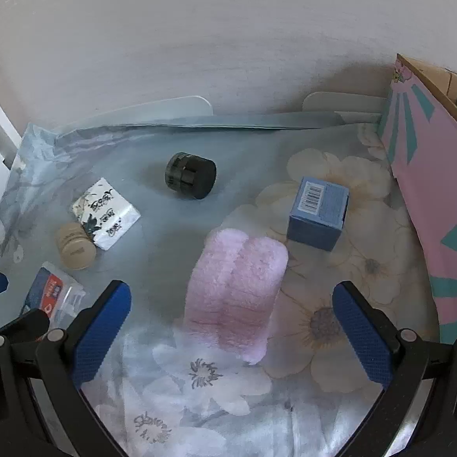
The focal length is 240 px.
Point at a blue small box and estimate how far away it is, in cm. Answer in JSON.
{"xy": [319, 212], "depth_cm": 14.3}
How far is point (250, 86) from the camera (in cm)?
22.3
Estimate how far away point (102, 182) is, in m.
0.21
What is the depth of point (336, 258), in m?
0.16
